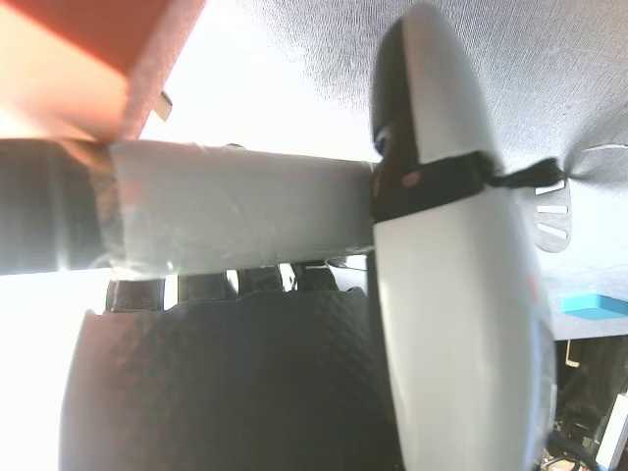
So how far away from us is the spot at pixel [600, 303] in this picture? 30.7 centimeters
